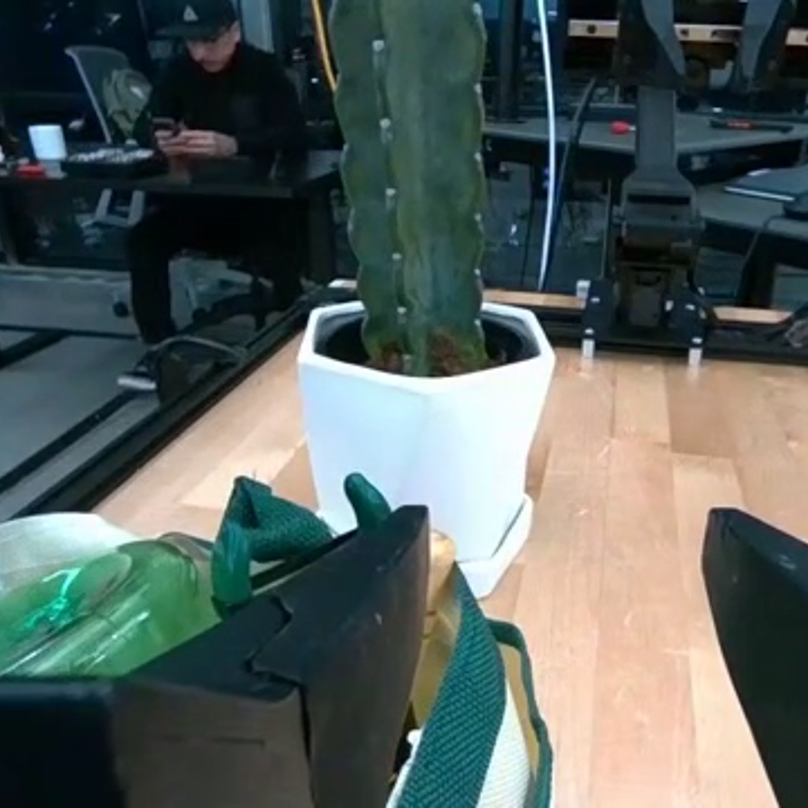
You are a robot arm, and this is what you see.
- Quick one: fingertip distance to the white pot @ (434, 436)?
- About 23.0 centimeters
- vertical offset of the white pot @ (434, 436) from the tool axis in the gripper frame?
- 7.1 centimeters down
